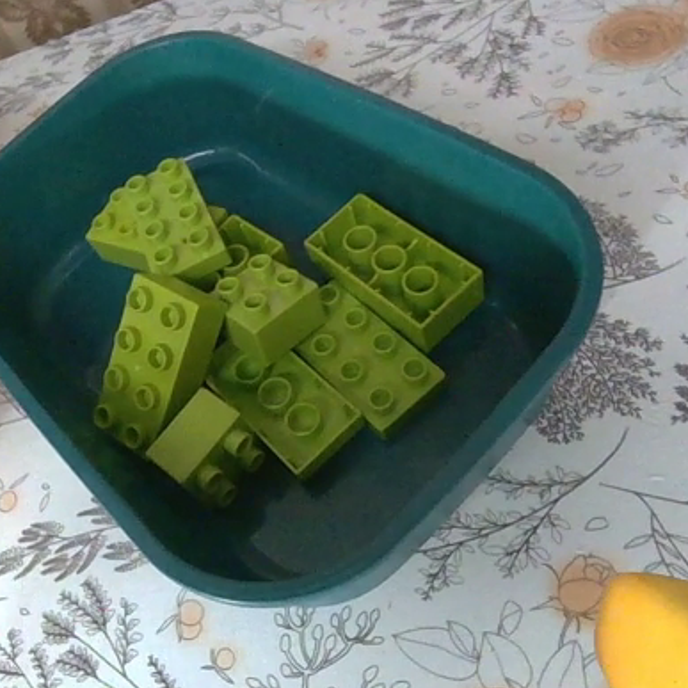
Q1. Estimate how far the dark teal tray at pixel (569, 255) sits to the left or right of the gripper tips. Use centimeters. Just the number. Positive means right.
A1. +9.5

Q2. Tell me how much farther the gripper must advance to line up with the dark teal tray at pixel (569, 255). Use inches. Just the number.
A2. 4.9

